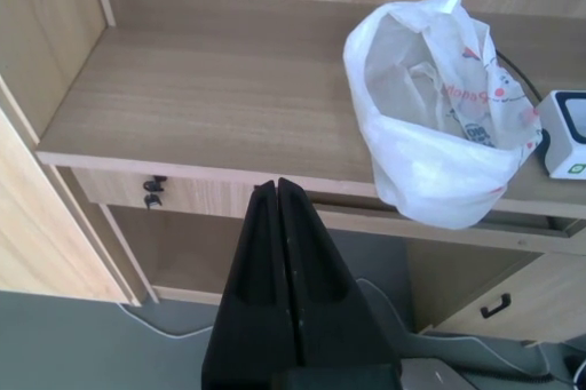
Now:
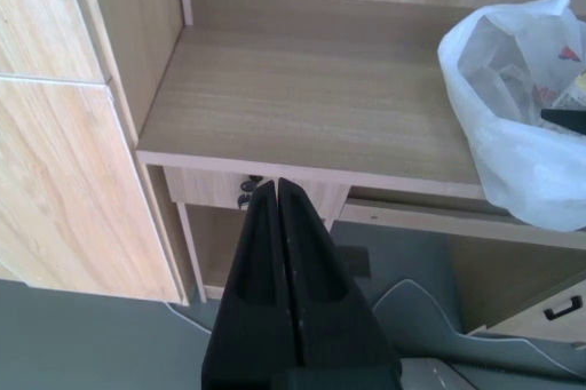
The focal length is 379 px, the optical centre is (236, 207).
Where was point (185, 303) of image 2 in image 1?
[137, 304]
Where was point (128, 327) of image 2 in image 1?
[79, 328]
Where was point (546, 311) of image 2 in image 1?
[482, 309]
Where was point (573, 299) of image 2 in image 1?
[503, 296]
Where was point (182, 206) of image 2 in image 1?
[105, 207]
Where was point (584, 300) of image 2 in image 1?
[512, 297]
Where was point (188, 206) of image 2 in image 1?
[110, 207]
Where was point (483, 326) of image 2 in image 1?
[430, 325]
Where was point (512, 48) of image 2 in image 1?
[423, 46]
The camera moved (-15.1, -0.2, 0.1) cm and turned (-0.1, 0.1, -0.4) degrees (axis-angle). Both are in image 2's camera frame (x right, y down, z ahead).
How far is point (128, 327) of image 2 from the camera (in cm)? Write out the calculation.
Same point in image 1: (79, 328)
Lens distortion: small
Corrected for the turn = (79, 328) rotated by (0.1, -0.1, 0.4) degrees = (77, 326)
Parallax in x = 77 - 128 = -51 px
Pixels from centre = 77 - 236 = -159 px
Depth = (focal length * move right - pixels from centre * move ahead) / parallax = (379 * (-15.1) - (-159) * 0.1) / (-51) = (-5722.9 - (-15.9)) / (-51) = -5707 / (-51) = 111.9 cm
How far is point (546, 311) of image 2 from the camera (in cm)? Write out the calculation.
Same point in image 1: (482, 309)
Lens distortion: small
Corrected for the turn = (482, 309) rotated by (0.1, -0.1, 0.4) degrees = (480, 310)
Parallax in x = 480 - 546 = -66 px
Pixels from centre = 480 - 236 = 244 px
Depth = (focal length * move right - pixels from centre * move ahead) / parallax = (379 * (-15.1) - 244 * 0.1) / (-66) = (-5722.9 - 24.4) / (-66) = -5747.3 / (-66) = 87.1 cm
